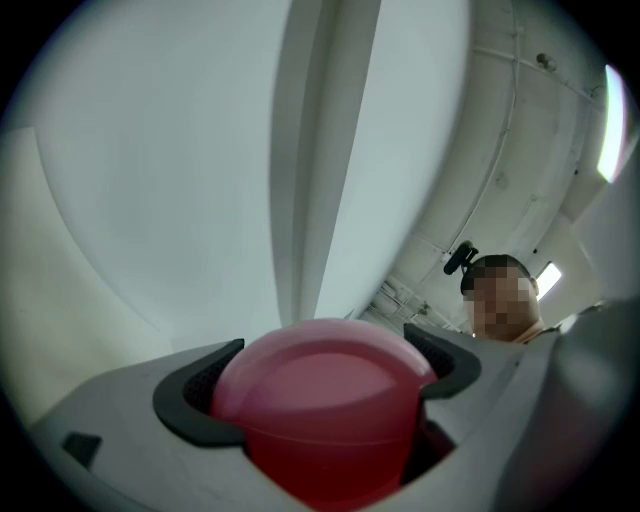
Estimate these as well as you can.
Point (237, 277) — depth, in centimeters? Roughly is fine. 55
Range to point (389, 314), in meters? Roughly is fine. 2.60
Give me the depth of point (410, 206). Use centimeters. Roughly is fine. 103
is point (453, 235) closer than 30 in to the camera Nope
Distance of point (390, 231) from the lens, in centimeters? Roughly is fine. 101
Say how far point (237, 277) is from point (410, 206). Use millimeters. 1210
